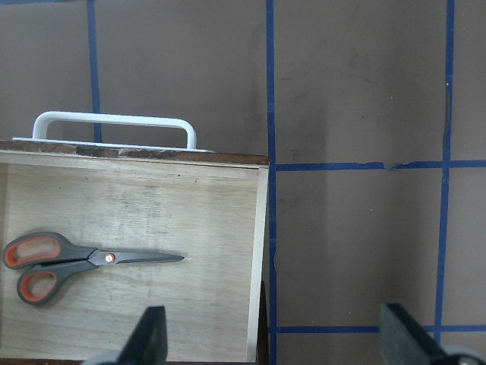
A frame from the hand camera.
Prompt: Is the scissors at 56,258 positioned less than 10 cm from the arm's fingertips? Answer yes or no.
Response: no

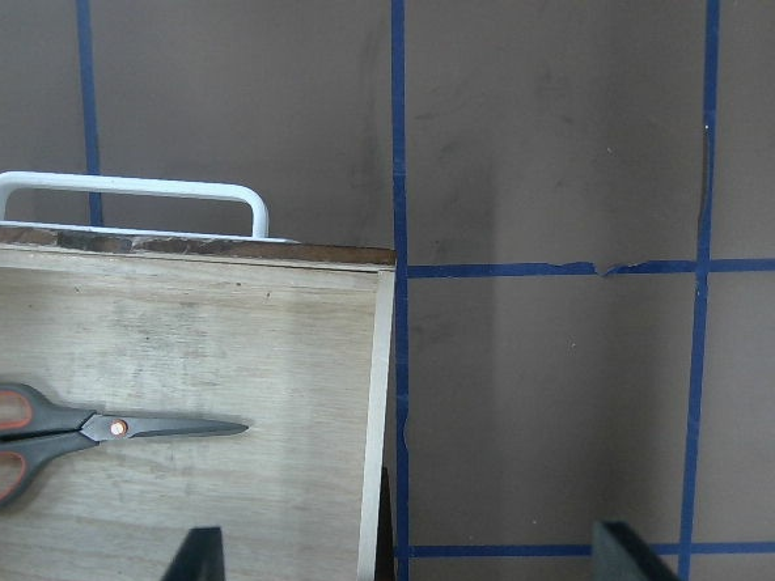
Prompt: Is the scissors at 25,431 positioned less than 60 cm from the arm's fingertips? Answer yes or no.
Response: yes

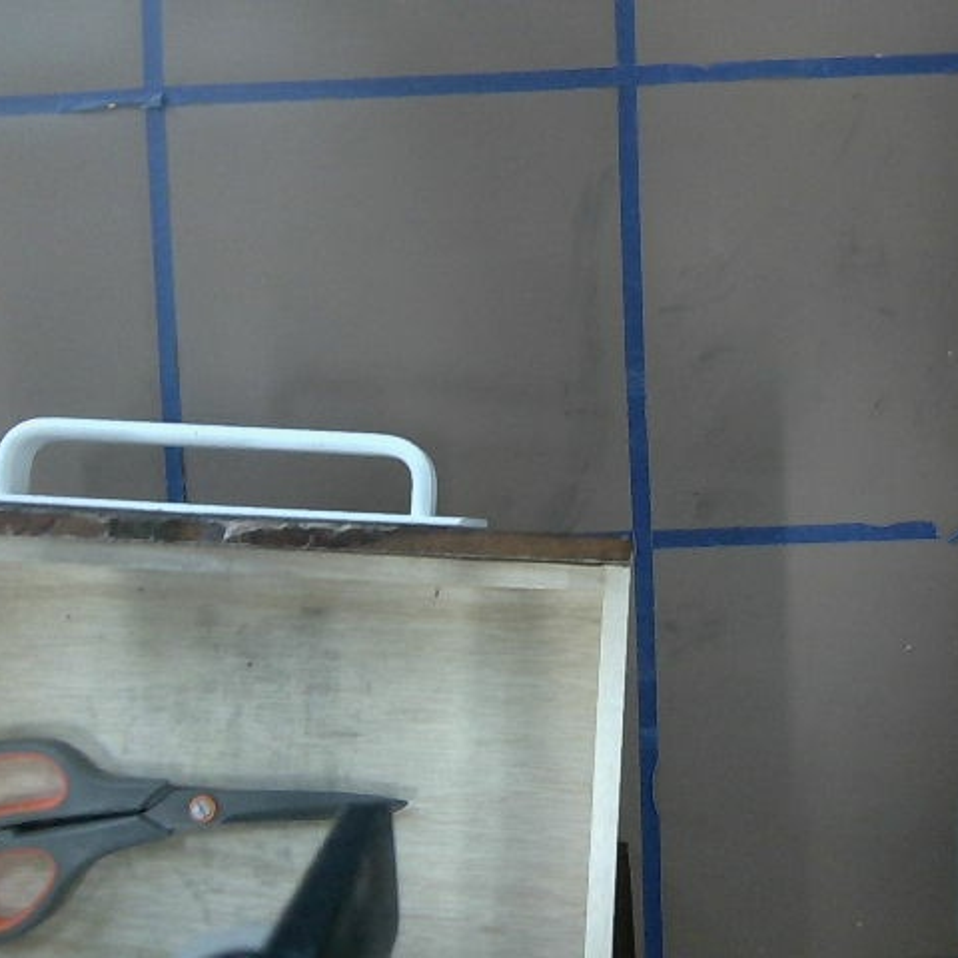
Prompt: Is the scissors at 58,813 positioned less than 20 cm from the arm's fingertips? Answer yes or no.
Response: no

